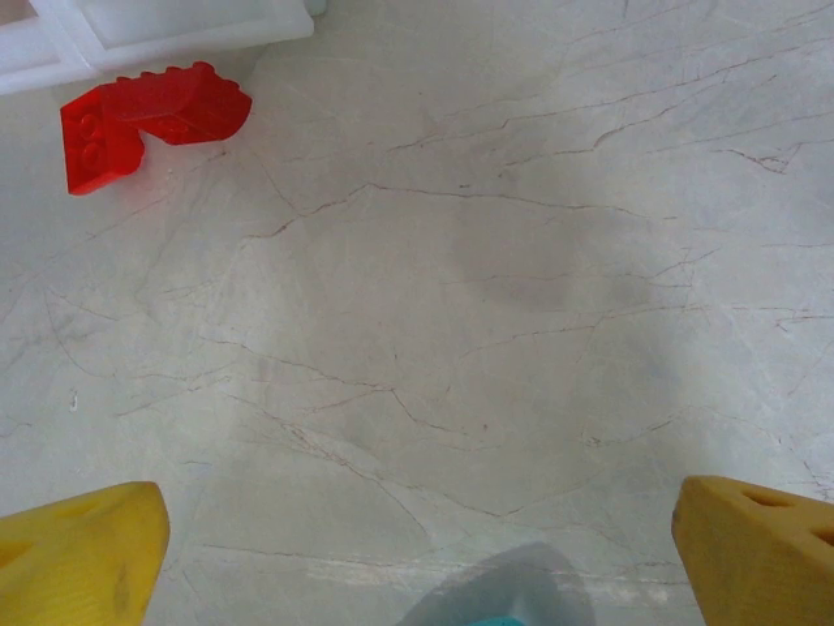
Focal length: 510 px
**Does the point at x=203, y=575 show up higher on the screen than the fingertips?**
No.

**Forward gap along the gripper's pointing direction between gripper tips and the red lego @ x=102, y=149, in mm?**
Something like 192 millimeters.

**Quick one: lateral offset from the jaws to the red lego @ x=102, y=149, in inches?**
Roughly 6.1 inches left for the red lego @ x=102, y=149.

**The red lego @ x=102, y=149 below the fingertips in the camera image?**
No.

